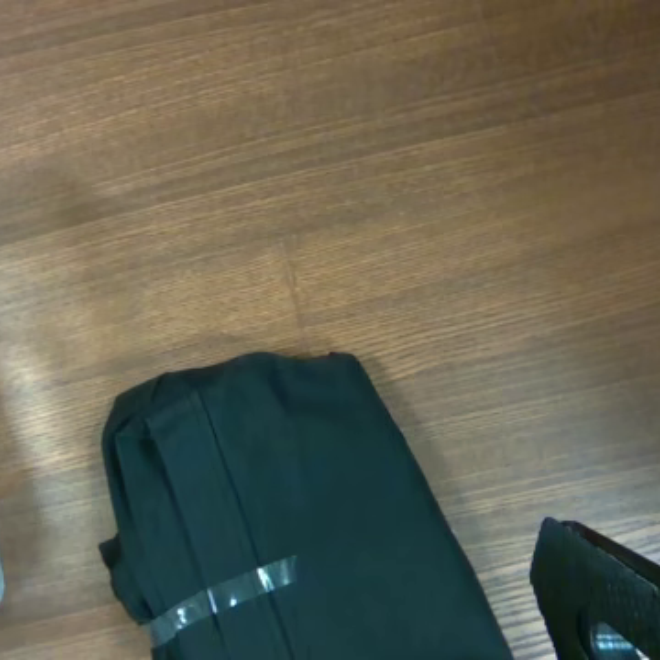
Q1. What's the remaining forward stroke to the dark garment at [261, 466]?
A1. roughly 18.3 cm

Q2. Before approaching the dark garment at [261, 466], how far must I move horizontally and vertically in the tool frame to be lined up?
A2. 0.2 cm left, then 12.5 cm down

